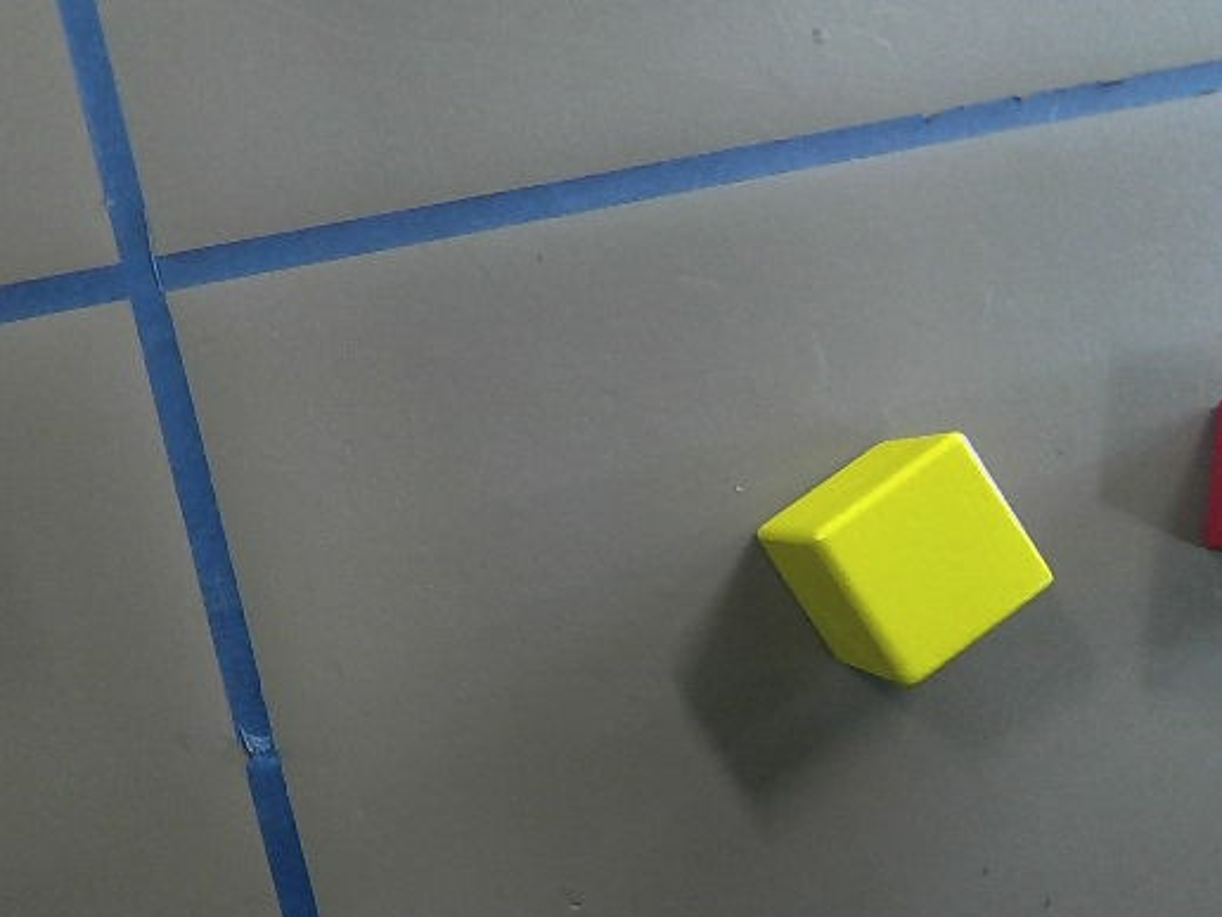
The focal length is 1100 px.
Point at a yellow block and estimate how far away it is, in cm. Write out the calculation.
Location: (905, 555)
Edges: (812, 621), (1001, 495)
Size in pixels = sqrt((1001 - 812)^2 + (621 - 495)^2) = 227 px
Real size: about 6.2 cm
Distance from the camera = focal length * real size / size in pixels = 1100 * 6.2 / 227 = 30.0 cm
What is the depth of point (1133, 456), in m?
0.35
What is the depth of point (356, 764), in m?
0.31
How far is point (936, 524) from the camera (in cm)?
28.5
